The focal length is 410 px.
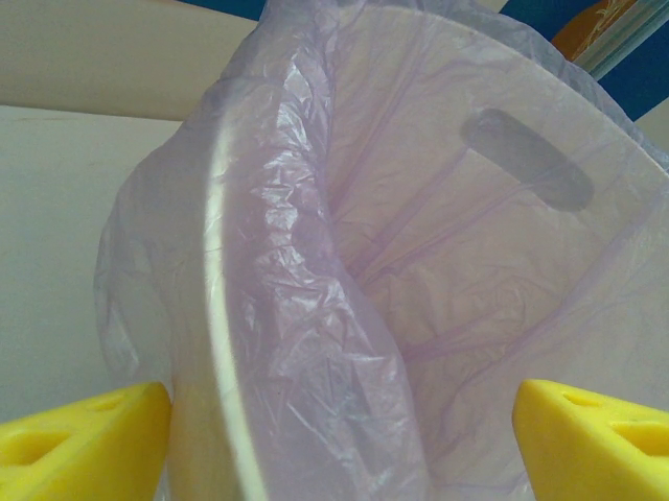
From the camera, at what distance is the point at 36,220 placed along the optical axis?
341 millimetres

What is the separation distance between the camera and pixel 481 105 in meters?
0.22

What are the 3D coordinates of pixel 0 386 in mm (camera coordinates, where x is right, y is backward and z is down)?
(-227, -277, 93)

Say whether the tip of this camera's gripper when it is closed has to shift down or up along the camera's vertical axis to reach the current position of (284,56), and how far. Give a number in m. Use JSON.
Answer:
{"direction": "up", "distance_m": 0.090}

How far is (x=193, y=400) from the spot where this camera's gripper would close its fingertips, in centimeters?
3.3

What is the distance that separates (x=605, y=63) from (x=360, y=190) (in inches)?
26.69

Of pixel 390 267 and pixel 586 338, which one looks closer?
pixel 586 338

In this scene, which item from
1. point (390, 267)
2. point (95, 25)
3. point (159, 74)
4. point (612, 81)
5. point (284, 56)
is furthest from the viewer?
point (612, 81)

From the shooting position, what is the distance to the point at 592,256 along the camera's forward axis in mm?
242

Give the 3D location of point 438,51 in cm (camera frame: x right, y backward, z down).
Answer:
(4.8, -18.9, -9.2)

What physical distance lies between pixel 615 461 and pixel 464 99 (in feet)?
0.62

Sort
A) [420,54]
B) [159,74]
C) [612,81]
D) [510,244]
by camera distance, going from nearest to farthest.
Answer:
[420,54]
[510,244]
[159,74]
[612,81]

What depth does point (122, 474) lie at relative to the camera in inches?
2.98

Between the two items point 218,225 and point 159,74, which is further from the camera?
point 159,74

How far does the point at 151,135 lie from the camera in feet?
1.45

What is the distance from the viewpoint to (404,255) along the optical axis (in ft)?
0.96

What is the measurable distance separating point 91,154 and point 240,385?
0.41 metres

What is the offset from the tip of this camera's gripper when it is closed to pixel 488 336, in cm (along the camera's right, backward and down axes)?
(10.9, -20.3, 2.8)

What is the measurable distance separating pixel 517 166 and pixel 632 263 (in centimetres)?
8.2

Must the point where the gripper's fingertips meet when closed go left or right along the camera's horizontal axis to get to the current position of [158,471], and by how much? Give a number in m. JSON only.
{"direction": "left", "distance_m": 0.041}

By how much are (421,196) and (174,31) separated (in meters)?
0.31

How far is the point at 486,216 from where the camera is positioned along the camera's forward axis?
0.26 meters

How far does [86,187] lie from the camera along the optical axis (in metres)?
0.38

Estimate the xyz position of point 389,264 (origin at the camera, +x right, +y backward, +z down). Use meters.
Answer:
(0.040, -0.300, 0.011)

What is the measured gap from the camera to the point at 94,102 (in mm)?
433

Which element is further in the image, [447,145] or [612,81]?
[612,81]

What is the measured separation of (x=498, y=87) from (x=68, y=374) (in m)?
0.34
